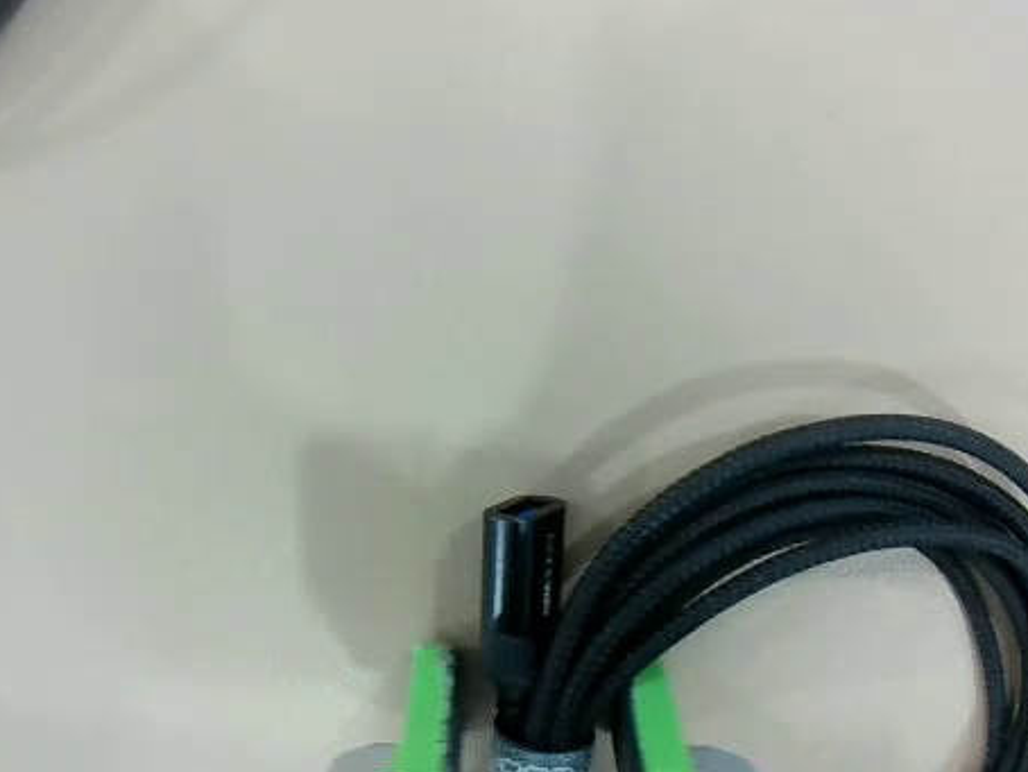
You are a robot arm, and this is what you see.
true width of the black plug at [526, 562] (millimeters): 13
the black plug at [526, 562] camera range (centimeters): 13.5
